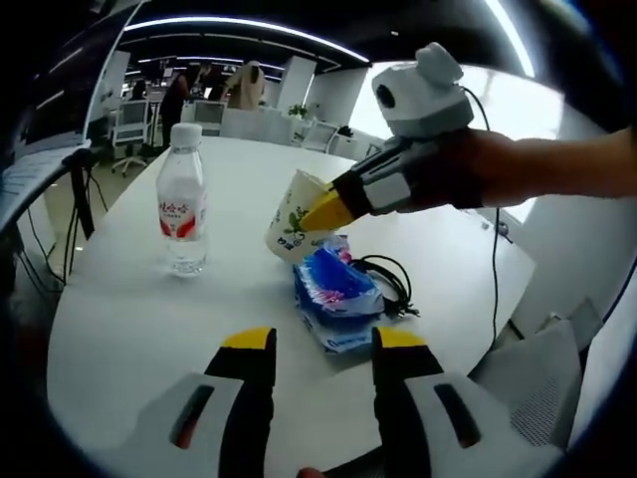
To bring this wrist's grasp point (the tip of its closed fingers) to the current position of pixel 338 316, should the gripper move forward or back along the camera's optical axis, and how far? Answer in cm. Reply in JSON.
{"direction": "forward", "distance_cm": 9.1}

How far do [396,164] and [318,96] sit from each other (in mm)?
6795

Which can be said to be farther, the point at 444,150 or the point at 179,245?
the point at 179,245

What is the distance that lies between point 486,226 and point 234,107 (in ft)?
9.30

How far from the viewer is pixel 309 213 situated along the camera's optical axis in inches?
6.92

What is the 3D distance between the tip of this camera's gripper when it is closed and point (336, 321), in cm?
11.3

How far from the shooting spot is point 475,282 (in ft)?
1.46

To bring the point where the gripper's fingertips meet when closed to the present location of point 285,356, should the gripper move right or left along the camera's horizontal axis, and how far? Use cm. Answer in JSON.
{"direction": "left", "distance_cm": 3.8}

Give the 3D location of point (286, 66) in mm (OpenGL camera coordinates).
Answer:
(-1117, 4915, -4481)

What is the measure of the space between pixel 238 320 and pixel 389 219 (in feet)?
1.65

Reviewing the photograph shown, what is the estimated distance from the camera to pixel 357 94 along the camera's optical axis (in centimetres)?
399.5

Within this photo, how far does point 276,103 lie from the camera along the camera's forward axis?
4.99 meters

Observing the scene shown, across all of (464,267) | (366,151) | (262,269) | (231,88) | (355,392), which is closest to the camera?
(355,392)

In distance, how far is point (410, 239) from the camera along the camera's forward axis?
1.725 feet

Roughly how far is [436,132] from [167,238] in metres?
0.27

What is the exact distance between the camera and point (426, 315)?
0.30 m

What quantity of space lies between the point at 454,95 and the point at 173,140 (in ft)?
0.79

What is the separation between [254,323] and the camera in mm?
209

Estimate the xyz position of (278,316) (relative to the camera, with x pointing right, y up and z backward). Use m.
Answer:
(-0.054, -0.091, -0.227)

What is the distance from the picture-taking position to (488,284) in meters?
0.46

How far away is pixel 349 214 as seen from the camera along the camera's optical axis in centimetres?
16.4

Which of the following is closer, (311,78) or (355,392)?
(355,392)

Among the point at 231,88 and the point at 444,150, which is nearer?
the point at 444,150

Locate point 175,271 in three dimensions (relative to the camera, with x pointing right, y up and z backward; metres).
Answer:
(-0.186, -0.042, -0.211)

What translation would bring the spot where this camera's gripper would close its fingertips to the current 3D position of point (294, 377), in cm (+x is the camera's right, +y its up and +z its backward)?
(-2.8, -8.6, -4.6)

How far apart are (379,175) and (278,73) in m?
6.90

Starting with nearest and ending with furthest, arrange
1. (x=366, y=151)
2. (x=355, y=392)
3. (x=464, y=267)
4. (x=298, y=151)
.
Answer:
(x=355, y=392)
(x=464, y=267)
(x=298, y=151)
(x=366, y=151)
